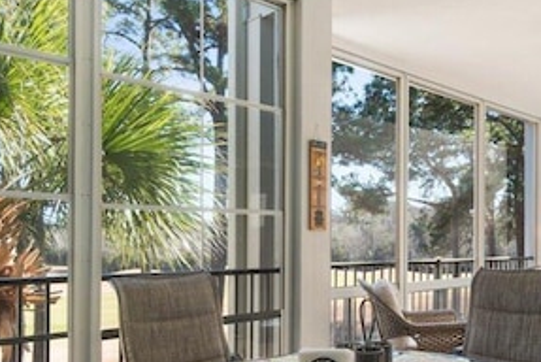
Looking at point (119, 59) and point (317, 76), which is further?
point (317, 76)

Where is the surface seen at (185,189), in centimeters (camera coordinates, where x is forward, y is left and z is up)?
(346, 45, -6)

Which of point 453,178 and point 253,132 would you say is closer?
point 253,132

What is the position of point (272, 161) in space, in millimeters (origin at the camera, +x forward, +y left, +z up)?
(3861, -33, 121)

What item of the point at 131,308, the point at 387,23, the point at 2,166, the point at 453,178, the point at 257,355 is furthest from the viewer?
the point at 453,178

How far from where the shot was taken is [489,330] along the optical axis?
2.51 metres

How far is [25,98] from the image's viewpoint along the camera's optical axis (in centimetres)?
306

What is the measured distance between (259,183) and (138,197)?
2.61ft

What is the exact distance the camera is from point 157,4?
3497 millimetres

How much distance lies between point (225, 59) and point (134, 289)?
1.69 meters

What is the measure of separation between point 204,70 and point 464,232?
3466 mm

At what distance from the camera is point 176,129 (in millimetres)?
3509

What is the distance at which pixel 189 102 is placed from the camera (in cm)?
354

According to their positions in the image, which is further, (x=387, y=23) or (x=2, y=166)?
(x=387, y=23)

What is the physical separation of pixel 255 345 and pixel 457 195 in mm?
3056

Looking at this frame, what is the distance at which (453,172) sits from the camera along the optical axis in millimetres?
5819

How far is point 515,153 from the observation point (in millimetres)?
6583

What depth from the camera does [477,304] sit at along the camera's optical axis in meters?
2.59

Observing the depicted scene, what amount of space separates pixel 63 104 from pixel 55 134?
15 cm

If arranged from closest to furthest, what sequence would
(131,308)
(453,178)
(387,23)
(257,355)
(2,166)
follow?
(131,308) → (2,166) → (257,355) → (387,23) → (453,178)

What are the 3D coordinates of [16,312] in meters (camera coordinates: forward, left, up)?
(2.98, 1.15, -0.62)

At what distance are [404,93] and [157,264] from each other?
3048 millimetres

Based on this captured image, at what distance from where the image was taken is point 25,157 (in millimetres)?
3022
